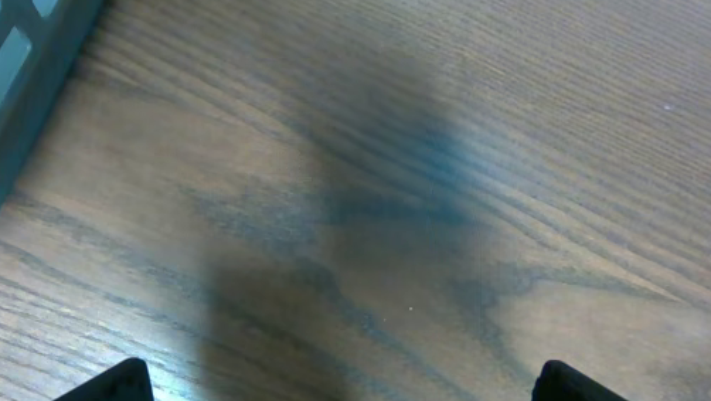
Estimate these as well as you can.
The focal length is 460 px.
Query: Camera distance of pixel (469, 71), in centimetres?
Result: 22.9 cm.
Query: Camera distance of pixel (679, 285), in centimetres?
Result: 22.2 cm.
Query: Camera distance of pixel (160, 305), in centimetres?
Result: 17.5 cm.
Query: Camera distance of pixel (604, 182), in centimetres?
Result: 22.8 cm.
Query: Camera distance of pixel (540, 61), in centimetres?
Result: 23.9 cm.
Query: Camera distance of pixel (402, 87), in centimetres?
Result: 22.0 cm.
